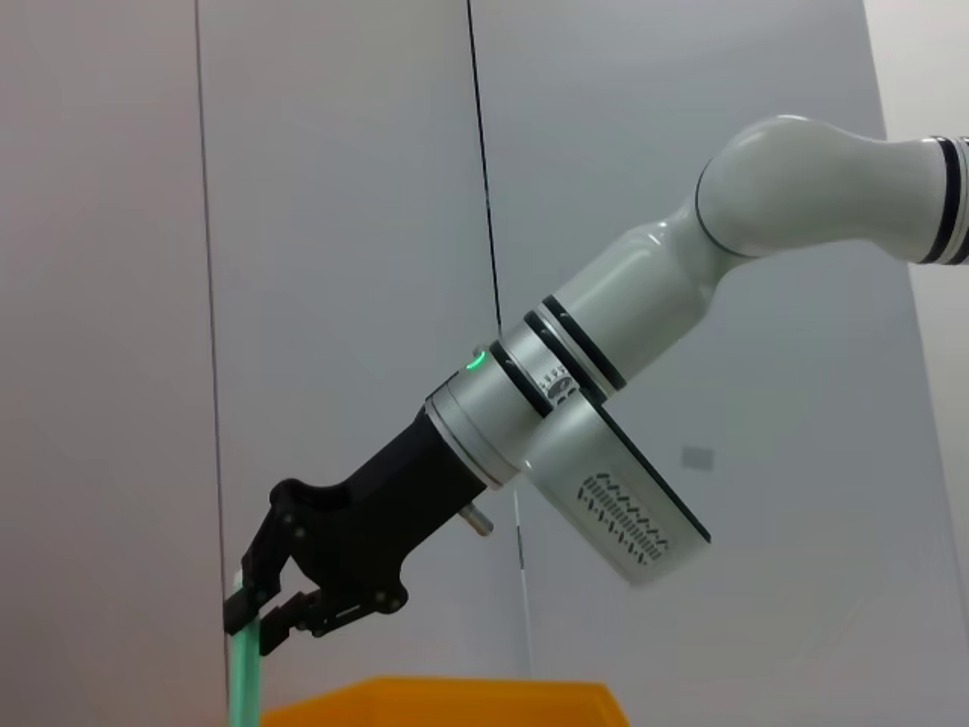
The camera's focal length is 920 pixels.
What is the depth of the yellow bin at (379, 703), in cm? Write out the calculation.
Physical size: about 19.6 cm
Edge pixels: (300, 702), (615, 702)
Size in the image = 615 - 300 = 315 px
Depth = focal length * physical size / size in the image = 920 * 19.6 / 315 = 57.2 cm
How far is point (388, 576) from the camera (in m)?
0.454
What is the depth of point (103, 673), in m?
0.526
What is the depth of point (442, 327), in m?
0.901
